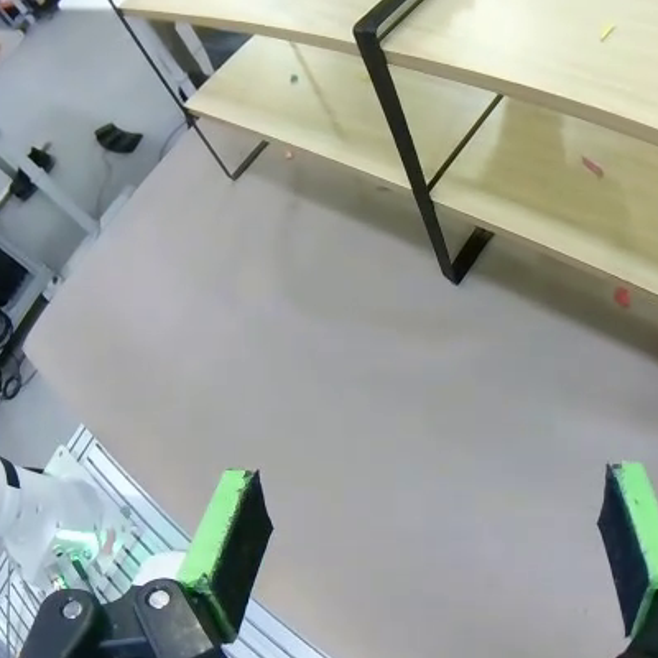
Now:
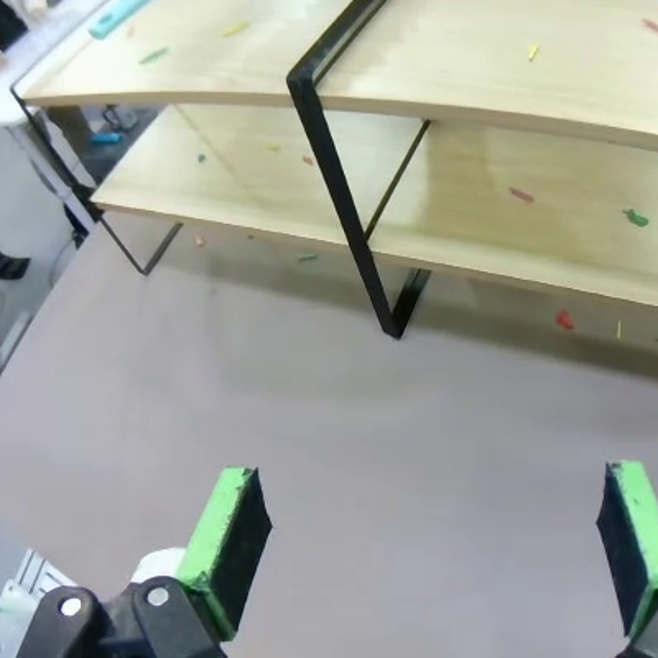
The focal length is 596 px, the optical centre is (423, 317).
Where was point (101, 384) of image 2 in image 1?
[173, 278]
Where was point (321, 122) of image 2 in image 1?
[386, 75]
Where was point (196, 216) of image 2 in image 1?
[278, 137]
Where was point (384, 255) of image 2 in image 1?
[444, 207]
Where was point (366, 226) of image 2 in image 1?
[430, 176]
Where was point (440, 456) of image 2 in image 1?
[468, 407]
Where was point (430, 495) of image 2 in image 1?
[450, 443]
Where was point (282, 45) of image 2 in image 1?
out of view
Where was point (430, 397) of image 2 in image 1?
[473, 347]
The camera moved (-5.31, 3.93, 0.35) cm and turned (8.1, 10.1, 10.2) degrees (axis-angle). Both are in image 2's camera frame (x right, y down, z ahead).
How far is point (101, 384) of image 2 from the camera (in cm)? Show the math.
Same point in image 1: (173, 278)
Lens distortion: too large to triangulate
Estimated depth ~ 72.4 cm
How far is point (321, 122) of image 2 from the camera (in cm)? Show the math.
Same point in image 1: (386, 75)
Lens distortion: too large to triangulate
Estimated depth ~ 42.6 cm
